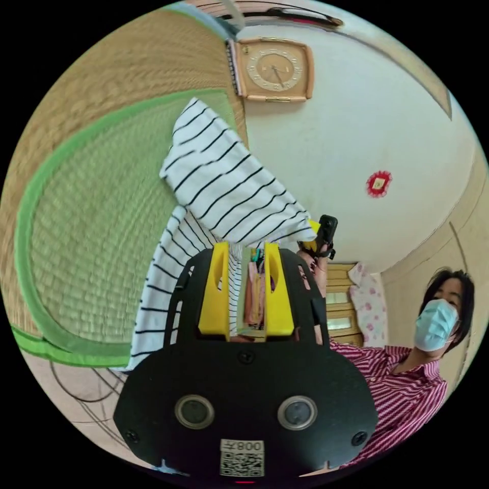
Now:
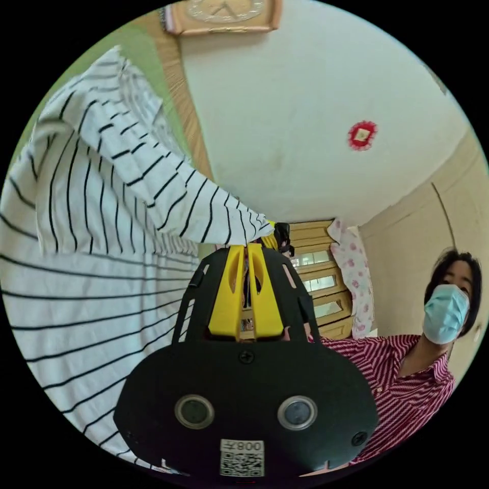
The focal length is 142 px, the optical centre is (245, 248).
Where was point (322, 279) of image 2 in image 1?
[338, 320]
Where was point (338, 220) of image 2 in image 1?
[360, 264]
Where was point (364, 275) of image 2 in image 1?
[380, 319]
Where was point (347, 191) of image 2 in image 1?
[368, 235]
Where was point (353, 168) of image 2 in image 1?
[371, 214]
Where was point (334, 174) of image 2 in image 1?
[354, 219]
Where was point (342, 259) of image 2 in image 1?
[359, 301]
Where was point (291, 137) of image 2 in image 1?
[317, 187]
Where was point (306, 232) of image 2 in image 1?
[329, 272]
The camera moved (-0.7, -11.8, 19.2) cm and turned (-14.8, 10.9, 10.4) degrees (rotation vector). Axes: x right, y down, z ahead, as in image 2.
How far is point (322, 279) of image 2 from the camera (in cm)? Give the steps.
Same point in image 1: (338, 320)
Lens distortion: too large to triangulate
Estimated depth ≈ 167.5 cm
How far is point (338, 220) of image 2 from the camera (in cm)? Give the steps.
Same point in image 1: (360, 264)
Lens distortion: too large to triangulate
Estimated depth ≈ 180.1 cm
